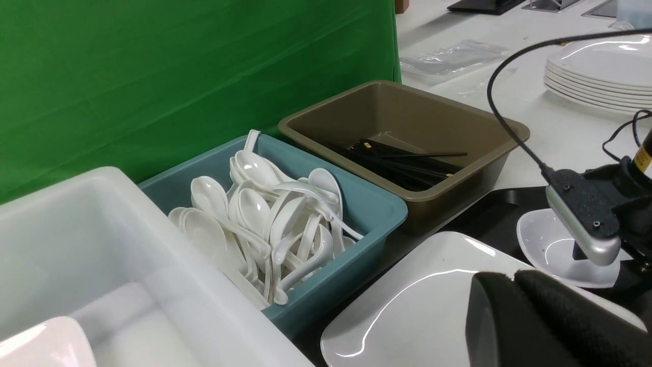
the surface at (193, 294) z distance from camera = 38.0 cm
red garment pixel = not in frame
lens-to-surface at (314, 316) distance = 46.6 cm
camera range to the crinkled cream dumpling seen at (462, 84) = not in frame
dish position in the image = (545, 245)
